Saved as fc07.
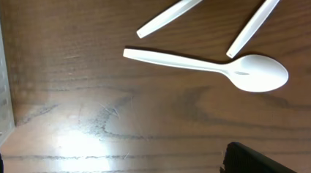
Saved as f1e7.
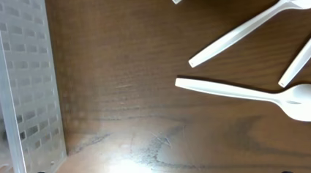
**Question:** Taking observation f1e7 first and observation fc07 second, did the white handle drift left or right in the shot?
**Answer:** Left.

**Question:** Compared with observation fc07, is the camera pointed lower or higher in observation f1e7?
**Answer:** Higher.

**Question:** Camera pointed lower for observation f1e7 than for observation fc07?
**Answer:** No.

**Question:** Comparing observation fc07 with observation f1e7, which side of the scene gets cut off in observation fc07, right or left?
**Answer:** Left.

